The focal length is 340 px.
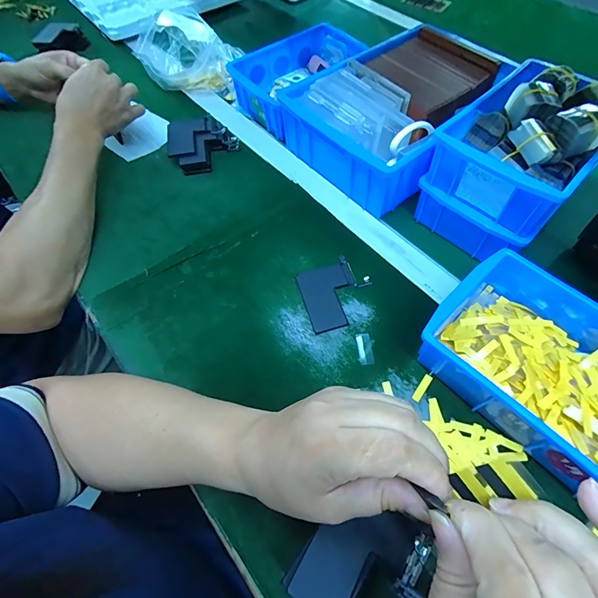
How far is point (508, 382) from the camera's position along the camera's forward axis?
0.30m

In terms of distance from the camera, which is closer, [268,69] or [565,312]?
[565,312]

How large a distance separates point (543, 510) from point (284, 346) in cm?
24.9

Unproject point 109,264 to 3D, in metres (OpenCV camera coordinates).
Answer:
(-0.225, -0.042, 0.417)

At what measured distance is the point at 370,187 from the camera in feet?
1.35

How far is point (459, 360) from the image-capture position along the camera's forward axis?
0.28 m

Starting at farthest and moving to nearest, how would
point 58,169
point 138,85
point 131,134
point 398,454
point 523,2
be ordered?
point 523,2 → point 138,85 → point 131,134 → point 58,169 → point 398,454

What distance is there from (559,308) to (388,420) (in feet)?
0.89

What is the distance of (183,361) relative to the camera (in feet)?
1.16

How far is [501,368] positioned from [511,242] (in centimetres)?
13.2

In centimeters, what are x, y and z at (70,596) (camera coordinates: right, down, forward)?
(-12.1, 15.8, 18.5)

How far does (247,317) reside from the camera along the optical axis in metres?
0.37

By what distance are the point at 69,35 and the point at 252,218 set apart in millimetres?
596

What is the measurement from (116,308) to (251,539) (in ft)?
0.87

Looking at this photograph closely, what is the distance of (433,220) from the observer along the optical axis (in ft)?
1.33

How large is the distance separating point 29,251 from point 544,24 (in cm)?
99.8

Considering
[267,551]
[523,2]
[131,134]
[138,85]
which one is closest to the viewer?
[267,551]

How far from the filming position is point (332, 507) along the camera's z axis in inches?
6.86

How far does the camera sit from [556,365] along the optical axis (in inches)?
11.62

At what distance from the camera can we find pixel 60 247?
36.8 centimetres

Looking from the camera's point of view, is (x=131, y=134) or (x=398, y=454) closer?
(x=398, y=454)

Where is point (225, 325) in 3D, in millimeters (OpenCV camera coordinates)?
(-77, 28, 364)

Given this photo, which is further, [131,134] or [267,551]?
[131,134]
